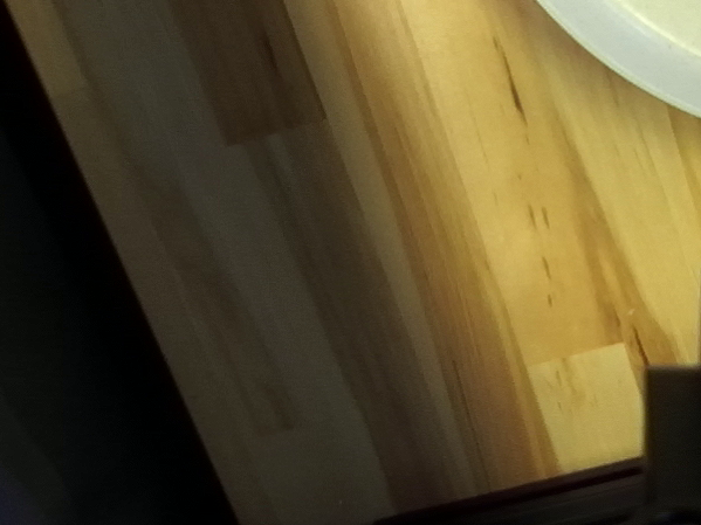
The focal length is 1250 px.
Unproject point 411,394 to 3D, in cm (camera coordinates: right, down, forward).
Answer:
(2.2, 4.5, 43.2)

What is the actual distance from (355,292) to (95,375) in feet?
0.44

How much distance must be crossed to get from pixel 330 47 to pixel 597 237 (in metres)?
0.10

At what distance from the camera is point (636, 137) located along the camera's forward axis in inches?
15.22

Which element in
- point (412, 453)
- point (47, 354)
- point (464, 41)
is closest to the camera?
point (464, 41)

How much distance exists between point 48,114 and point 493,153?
14.7 centimetres

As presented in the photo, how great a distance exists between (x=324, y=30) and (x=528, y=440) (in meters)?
0.15

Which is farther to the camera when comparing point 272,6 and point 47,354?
point 47,354

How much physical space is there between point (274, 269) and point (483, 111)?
0.293 ft

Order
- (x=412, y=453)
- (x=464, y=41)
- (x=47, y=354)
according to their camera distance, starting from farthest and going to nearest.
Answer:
1. (x=47, y=354)
2. (x=412, y=453)
3. (x=464, y=41)

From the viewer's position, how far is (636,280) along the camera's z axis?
1.315ft

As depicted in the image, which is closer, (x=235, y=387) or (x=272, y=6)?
(x=272, y=6)

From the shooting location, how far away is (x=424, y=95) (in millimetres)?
398

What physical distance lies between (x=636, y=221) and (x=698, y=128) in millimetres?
36

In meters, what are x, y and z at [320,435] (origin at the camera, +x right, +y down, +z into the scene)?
(-0.009, 0.060, 0.444)

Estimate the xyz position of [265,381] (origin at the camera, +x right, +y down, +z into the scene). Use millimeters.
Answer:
(-28, 41, 442)

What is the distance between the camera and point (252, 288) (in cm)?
43.2

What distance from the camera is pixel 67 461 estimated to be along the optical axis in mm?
504

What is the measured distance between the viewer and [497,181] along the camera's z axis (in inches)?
15.80

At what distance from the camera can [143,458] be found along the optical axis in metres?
0.52

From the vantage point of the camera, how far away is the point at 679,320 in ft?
1.32

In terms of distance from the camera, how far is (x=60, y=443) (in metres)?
0.50
